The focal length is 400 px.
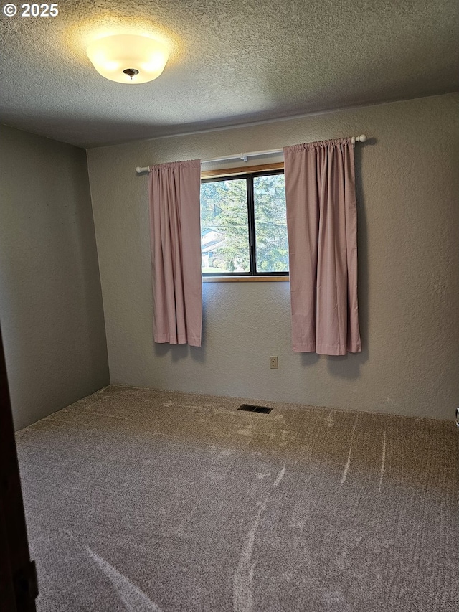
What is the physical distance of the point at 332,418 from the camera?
3.01 metres

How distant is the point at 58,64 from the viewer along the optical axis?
6.60ft

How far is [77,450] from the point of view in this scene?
267 centimetres

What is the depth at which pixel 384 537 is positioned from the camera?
69.7 inches

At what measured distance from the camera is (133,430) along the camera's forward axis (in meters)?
2.94

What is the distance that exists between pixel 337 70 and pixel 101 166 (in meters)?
2.30

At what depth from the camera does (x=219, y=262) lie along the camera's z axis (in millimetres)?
3471

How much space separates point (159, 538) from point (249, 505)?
48 cm

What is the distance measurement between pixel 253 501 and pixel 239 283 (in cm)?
178

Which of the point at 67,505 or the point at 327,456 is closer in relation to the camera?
the point at 67,505

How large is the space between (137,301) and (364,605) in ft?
9.59

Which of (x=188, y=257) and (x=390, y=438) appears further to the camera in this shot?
(x=188, y=257)

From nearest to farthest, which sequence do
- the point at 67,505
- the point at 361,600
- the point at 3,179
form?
the point at 361,600 → the point at 67,505 → the point at 3,179

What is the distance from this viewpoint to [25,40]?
5.79ft

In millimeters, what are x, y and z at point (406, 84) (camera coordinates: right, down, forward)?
(1092, -1369, 2449)

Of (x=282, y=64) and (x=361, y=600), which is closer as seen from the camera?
(x=361, y=600)

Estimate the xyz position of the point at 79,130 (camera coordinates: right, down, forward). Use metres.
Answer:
(-1.18, -1.39, 3.13)

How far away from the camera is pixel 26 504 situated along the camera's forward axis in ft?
6.93

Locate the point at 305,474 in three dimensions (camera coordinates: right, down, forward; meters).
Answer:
(0.44, 0.97, 2.29)

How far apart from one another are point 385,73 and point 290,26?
814 mm

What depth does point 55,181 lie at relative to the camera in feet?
11.1

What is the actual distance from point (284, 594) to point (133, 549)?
68 centimetres

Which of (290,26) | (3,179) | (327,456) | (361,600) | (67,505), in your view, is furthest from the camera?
(3,179)
